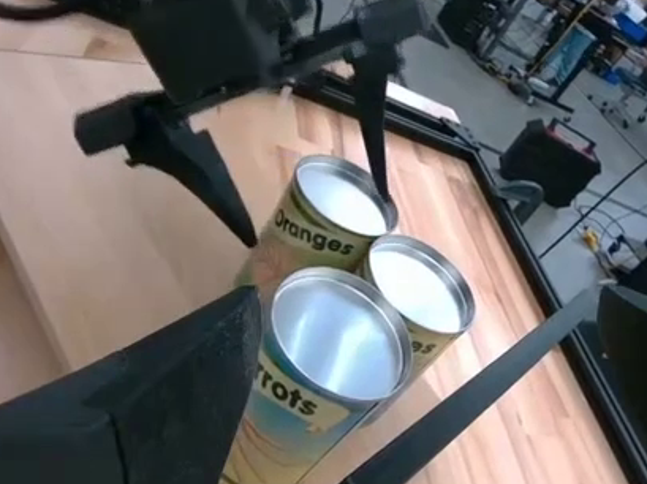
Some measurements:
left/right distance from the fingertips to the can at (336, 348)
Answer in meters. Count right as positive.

-0.033

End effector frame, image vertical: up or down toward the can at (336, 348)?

down

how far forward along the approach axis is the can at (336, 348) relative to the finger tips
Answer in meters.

0.079

